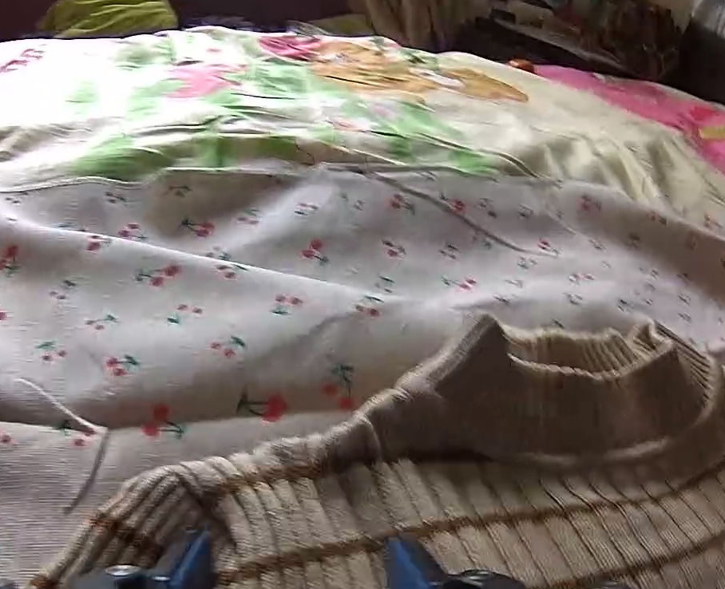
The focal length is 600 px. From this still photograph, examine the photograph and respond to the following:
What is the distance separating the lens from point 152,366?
0.680 ft

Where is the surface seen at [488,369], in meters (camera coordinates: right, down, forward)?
(0.045, 0.026, 0.207)

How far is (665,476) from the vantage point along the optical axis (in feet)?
0.685

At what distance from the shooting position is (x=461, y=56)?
929 mm

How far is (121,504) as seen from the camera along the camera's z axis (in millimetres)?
150

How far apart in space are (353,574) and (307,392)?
76 millimetres

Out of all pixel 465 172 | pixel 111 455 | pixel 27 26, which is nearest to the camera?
pixel 111 455

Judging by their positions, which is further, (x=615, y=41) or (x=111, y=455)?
(x=615, y=41)

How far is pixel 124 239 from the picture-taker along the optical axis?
295mm

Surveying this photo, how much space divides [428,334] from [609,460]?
0.286ft

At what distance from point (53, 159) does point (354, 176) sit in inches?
7.55

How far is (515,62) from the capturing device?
0.976 metres

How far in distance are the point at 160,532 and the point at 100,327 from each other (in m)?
0.105

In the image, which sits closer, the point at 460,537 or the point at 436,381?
the point at 460,537

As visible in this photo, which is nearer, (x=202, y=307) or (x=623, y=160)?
(x=202, y=307)

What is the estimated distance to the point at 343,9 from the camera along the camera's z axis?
1.791 meters

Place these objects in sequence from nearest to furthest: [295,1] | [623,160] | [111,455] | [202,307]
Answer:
[111,455]
[202,307]
[623,160]
[295,1]

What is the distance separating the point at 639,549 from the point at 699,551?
0.030 metres

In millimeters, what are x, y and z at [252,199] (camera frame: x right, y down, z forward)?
(-62, -56, 338)

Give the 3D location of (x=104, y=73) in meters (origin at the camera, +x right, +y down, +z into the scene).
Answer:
(-0.283, -0.265, 0.605)

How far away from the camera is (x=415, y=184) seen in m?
0.377

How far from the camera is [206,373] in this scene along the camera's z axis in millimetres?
208

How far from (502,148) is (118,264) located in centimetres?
33.6
